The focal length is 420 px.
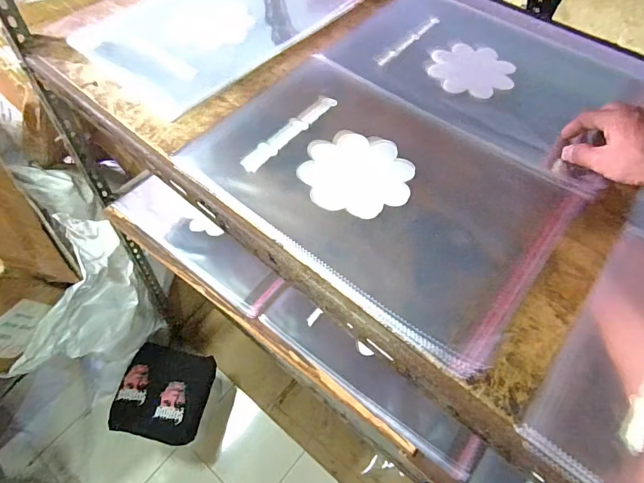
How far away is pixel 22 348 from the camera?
3.056 feet

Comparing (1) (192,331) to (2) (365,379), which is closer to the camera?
(2) (365,379)

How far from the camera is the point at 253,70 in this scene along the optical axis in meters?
0.577

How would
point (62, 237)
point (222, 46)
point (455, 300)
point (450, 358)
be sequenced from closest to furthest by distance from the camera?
point (450, 358) → point (455, 300) → point (222, 46) → point (62, 237)

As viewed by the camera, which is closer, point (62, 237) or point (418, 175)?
point (418, 175)

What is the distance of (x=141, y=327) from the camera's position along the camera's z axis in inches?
43.86

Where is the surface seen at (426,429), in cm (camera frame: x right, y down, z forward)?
(15.5, 28.0, 61.6)

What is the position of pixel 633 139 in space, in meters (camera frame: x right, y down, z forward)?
(0.295, -0.097, 0.394)

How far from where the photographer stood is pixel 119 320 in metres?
1.052

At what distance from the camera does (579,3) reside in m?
0.125

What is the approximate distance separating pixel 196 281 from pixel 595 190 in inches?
24.26

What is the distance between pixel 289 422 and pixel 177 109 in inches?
41.50

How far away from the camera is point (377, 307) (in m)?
0.383

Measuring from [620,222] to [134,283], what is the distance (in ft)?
3.257

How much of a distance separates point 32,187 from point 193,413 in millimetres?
795

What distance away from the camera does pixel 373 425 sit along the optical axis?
0.619 m

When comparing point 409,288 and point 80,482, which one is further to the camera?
point 80,482

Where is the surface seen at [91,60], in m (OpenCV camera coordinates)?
(-0.329, -0.257, 0.592)

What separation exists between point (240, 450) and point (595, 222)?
1.290 metres

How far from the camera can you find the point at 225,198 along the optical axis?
45.2 centimetres

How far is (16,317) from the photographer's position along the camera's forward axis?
852 mm

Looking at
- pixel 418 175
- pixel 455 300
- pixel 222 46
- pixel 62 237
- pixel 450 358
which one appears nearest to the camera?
pixel 450 358

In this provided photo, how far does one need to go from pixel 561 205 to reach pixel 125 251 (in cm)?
96.4
